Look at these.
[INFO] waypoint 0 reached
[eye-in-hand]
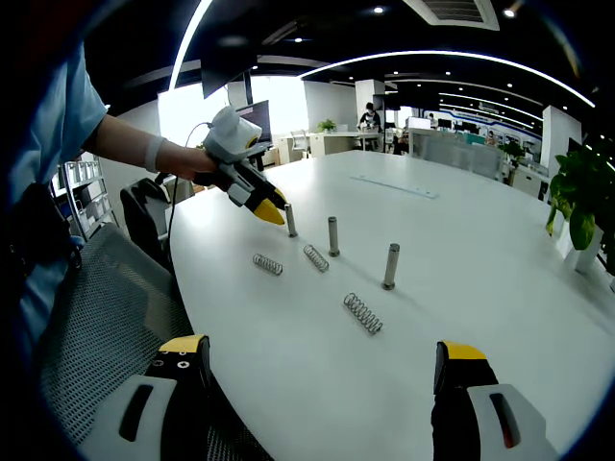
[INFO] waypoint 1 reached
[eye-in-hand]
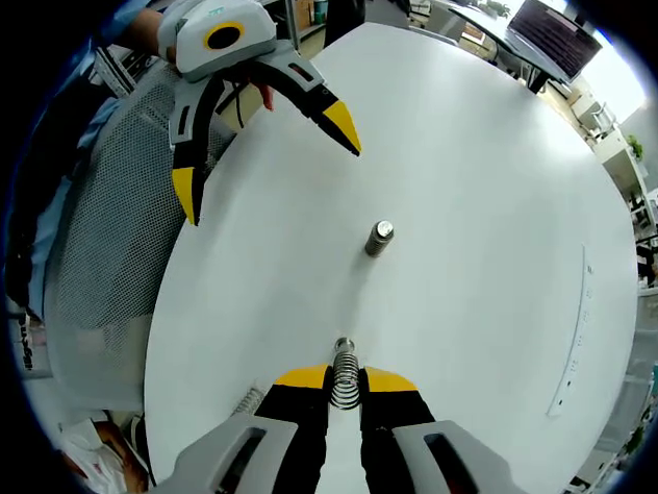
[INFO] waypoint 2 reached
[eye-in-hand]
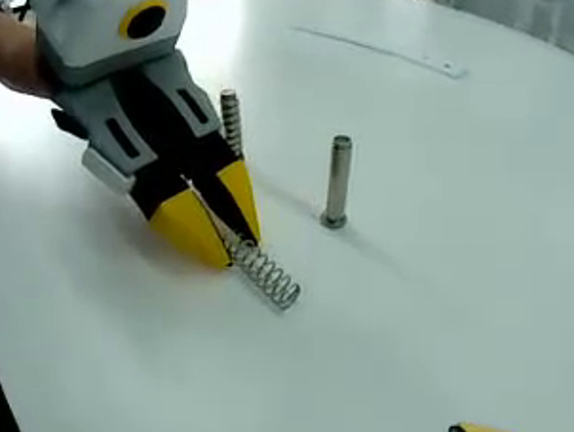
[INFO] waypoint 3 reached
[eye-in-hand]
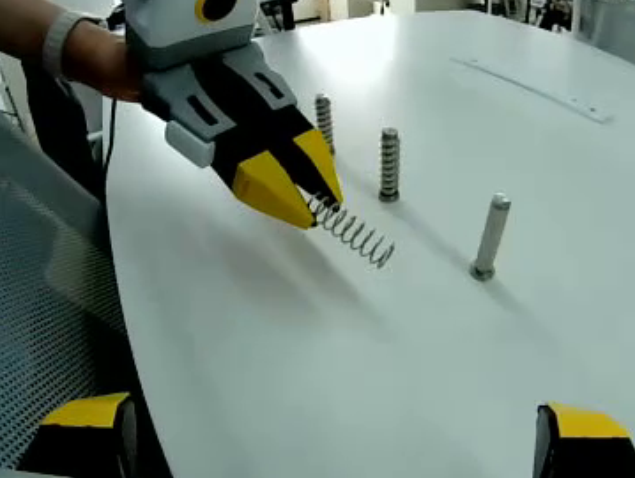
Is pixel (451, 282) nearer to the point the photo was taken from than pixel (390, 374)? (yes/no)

No

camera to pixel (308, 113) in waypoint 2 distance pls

Roughly 38.1 cm

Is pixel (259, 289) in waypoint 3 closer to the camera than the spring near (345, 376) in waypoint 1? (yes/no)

No

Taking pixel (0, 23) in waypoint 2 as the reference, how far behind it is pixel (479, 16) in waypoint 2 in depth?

Roughly 75.2 cm

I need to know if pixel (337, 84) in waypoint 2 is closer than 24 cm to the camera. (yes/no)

No

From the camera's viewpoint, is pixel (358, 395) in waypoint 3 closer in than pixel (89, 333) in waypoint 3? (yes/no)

Yes

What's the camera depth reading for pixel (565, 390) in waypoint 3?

Roughly 15.9 cm

